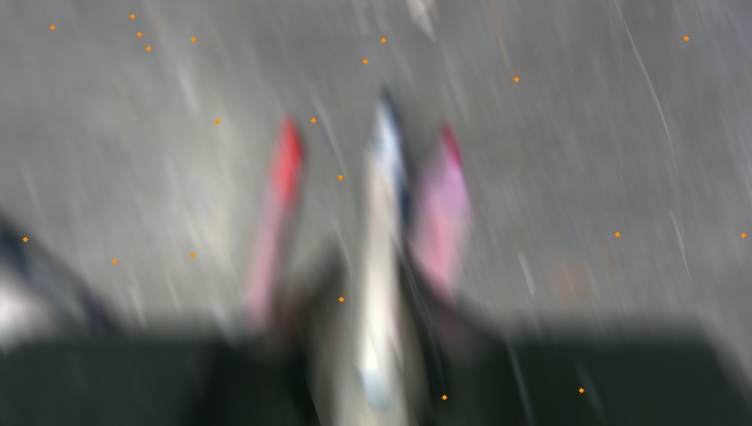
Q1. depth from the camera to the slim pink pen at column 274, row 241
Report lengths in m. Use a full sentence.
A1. In camera coordinates, the slim pink pen at column 274, row 241 has a depth of 0.176 m.

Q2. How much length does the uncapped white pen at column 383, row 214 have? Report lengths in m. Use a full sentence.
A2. The object referred to as the uncapped white pen at column 383, row 214 is roughly 0.136 m long.

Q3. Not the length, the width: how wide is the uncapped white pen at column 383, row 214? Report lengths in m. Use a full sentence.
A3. The estimated width of the uncapped white pen at column 383, row 214 is 0.014 m.

